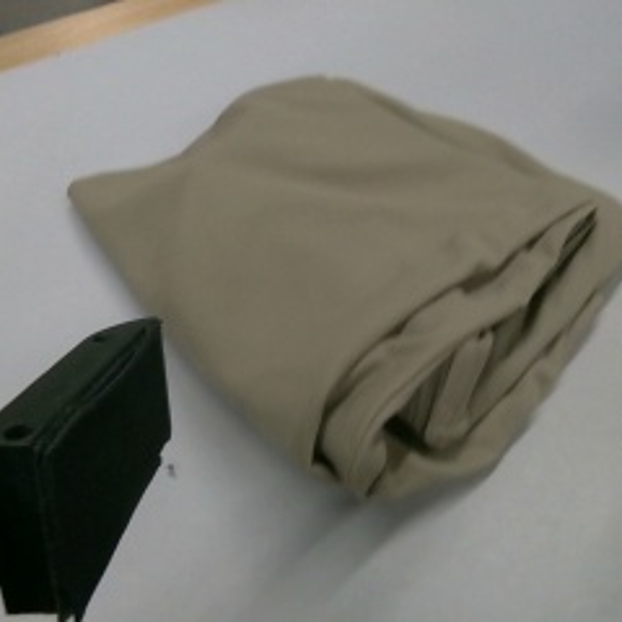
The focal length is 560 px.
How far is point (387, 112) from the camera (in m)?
0.249
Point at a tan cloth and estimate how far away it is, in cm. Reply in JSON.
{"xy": [369, 263], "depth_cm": 17.8}
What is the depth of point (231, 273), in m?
0.183
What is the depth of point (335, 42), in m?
0.348
